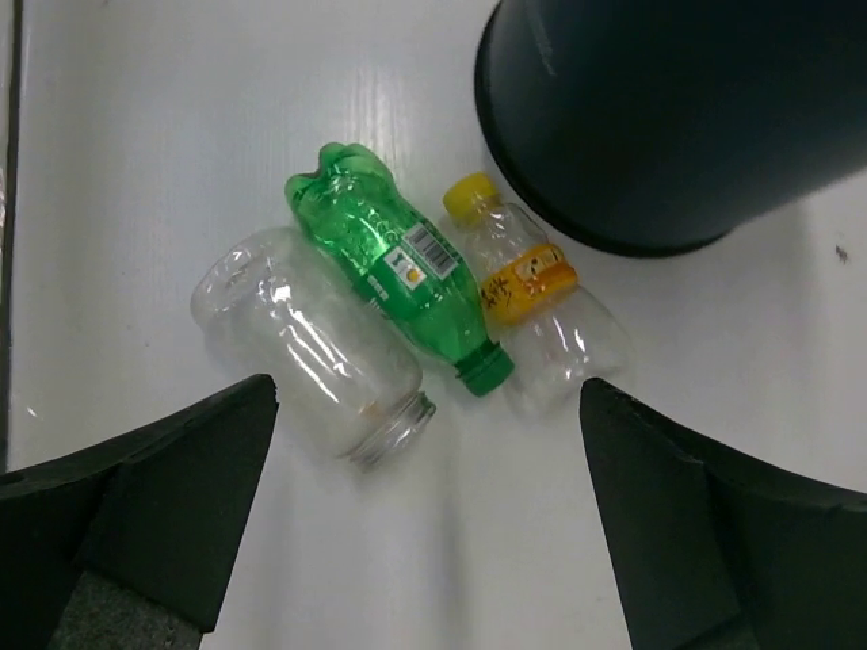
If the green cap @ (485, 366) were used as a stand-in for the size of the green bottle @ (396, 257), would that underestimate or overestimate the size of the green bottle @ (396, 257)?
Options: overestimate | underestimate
underestimate
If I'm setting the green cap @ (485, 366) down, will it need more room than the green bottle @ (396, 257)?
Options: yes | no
no
